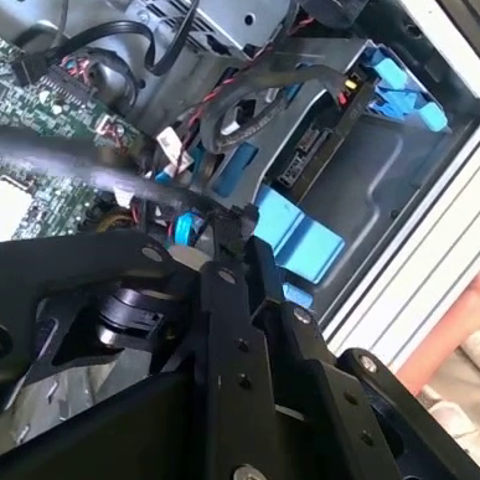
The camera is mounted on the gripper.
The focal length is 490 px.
(1) Find the depth of the connector at 31,67. Roughly is fine.
Solution: 10 inches.
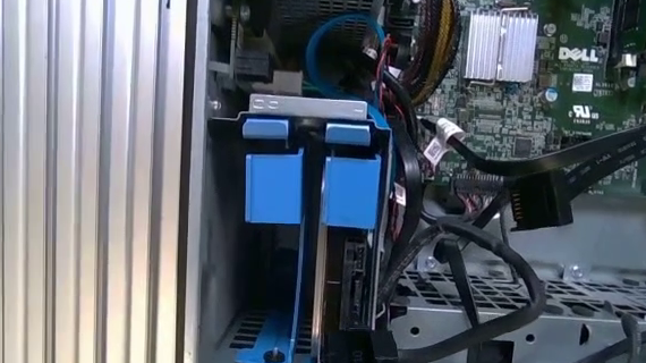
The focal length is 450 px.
(2) Find the depth of the connector at 538,196. Roughly is fine.
Solution: 4 inches.
